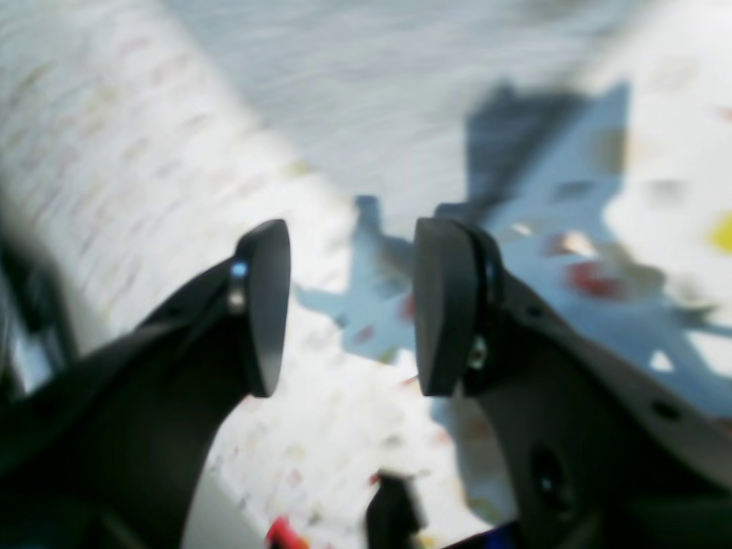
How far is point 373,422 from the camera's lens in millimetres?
198

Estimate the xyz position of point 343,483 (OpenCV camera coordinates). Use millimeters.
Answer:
(-13, 117, 230)

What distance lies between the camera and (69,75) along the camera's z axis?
0.966 ft

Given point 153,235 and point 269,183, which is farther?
point 153,235

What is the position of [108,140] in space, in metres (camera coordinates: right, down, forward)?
(-0.177, -0.092, 0.283)

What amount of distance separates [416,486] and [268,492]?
0.15 metres

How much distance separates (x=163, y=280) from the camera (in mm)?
297

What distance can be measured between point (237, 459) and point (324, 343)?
0.17m

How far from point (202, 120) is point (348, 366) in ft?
0.48

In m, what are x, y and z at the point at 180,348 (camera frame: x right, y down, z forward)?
(-0.034, 0.013, 0.074)

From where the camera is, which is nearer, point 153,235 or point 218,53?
point 218,53

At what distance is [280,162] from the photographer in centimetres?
18.6

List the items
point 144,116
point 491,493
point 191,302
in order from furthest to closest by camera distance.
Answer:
point 144,116
point 491,493
point 191,302

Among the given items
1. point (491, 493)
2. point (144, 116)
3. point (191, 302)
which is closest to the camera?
point (191, 302)

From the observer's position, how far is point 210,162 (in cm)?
21.8

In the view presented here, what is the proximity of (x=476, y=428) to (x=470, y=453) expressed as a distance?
0.045 ft

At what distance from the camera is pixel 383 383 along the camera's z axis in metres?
0.19

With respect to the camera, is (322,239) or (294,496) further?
(294,496)

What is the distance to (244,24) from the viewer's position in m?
0.18

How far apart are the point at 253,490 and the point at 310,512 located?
6.6 cm

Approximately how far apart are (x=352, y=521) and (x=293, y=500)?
2.17 inches

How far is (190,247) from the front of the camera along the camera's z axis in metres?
0.26

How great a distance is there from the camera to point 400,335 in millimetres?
171
